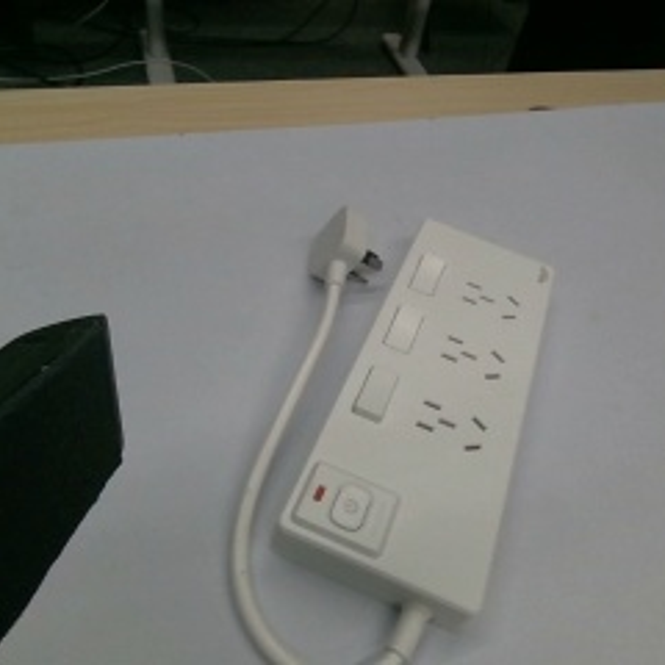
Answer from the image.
1. Jaw opening for the power strip? Give it in mm. Just the number.
83
2. Hey, how wide's the plug at <339, 242>? Give it in mm. Just the number.
39
